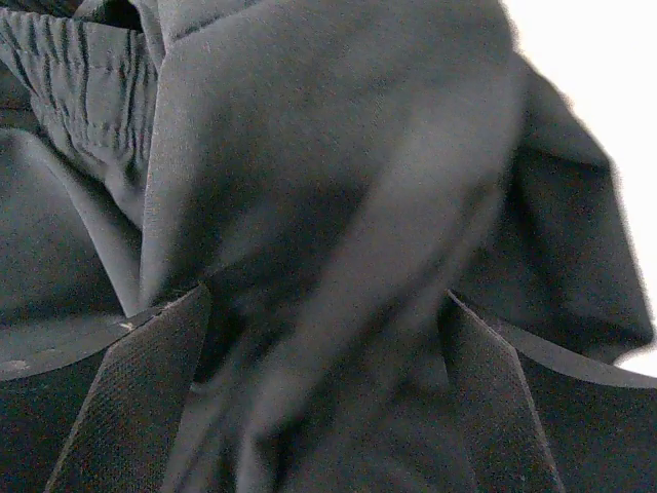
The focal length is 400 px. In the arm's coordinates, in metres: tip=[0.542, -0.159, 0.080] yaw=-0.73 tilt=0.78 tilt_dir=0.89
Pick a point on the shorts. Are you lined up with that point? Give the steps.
Shorts: pixel (308, 154)
Spot straight below the gripper: (321, 295)
Offset right in the image ≈ -0.002 m
Offset up in the image ≈ 0.048 m
Image right, in the arm's axes = (cos(yaw), sin(yaw)) = (cos(-0.73), sin(-0.73)) = (0.745, -0.667)
Image up, in the arm's axes = (-sin(yaw), cos(yaw)) = (0.667, 0.745)
Move = offset right * image right + offset up * image up = -0.002 * (0.745, -0.667) + 0.048 * (0.667, 0.745) = (0.031, 0.037) m
Goal = tip + move = (0.542, -0.159) + (0.031, 0.037) = (0.573, -0.122) m
Distance to move = sqrt(0.031^2 + 0.037^2) = 0.048 m
Lined up (within 0.02 m)? 0.048 >= 0.02, so no
